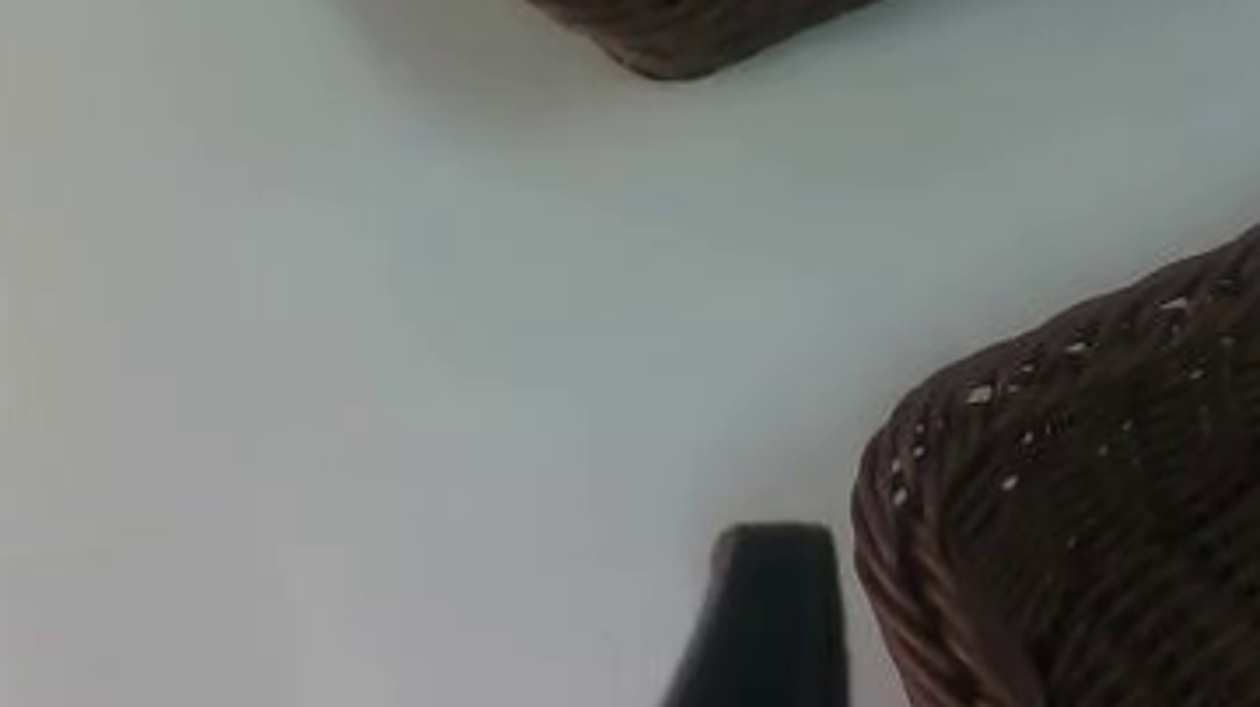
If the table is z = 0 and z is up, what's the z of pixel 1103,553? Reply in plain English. Relative to the table, the height of pixel 1103,553 is 1.5 centimetres.
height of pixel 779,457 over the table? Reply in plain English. Measured up from the table, pixel 779,457 is at 0.0 centimetres.
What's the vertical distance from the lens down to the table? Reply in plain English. The camera is 41.9 centimetres above the table.
